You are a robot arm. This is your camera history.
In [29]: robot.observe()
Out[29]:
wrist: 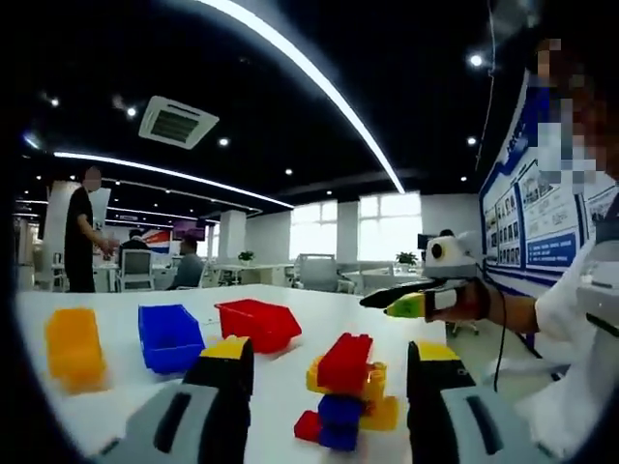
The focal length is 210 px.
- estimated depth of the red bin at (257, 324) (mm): 345
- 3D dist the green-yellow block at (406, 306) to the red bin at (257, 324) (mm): 264
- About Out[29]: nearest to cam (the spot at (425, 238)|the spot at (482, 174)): spot at (482, 174)
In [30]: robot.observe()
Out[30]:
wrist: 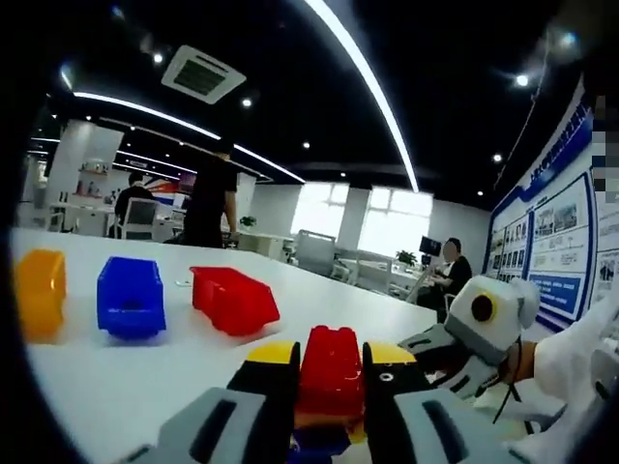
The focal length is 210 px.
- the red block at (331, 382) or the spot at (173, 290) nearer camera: red block at (331, 382)
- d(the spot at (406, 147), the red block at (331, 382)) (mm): 3225
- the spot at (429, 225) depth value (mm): 4309
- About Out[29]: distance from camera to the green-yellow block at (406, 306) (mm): 204
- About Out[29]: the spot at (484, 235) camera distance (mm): 3318
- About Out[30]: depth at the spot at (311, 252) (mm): 2332
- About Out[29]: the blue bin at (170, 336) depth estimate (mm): 312
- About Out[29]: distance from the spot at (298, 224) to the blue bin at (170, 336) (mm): 5556
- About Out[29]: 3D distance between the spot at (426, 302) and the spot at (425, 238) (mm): 4552
